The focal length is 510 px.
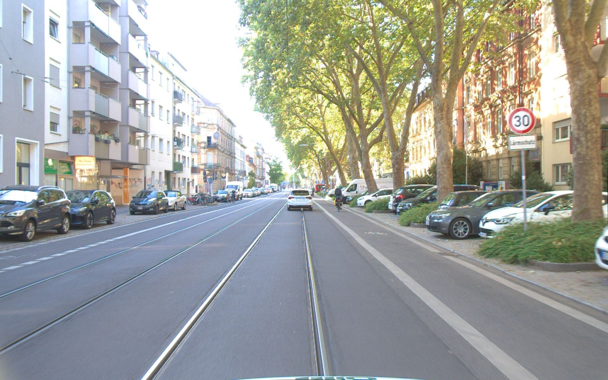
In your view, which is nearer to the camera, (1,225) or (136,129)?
(1,225)

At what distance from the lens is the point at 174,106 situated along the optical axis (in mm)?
61978

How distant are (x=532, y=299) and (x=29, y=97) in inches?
1135

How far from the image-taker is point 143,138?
161ft

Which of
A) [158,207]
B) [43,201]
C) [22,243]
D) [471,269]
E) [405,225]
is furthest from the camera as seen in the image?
[158,207]

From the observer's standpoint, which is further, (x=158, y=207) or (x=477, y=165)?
(x=477, y=165)

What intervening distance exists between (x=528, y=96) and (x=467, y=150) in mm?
7723

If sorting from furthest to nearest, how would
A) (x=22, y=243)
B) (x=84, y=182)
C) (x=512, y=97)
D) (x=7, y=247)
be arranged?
(x=512, y=97)
(x=84, y=182)
(x=22, y=243)
(x=7, y=247)

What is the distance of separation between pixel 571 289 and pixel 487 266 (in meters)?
2.62

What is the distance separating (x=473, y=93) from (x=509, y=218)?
40385 millimetres

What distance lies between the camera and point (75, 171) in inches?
1345

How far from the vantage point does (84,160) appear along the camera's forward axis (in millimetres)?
34112

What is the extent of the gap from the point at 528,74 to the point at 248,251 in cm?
3292

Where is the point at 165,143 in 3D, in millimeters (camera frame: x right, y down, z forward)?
(-15878, -4556, 56565)

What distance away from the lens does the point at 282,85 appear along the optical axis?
4335 cm

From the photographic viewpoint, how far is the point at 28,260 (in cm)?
1143

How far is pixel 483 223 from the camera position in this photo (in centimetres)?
1465

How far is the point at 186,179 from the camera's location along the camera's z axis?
223 feet

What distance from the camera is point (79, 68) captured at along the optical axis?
112 ft

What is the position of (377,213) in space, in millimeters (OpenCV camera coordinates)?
(4041, 1495, 29951)

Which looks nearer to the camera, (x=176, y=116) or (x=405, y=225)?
(x=405, y=225)

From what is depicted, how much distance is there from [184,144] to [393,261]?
59.1 m

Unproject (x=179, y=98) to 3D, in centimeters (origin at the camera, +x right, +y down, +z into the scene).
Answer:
(-1537, -1005, 6060)
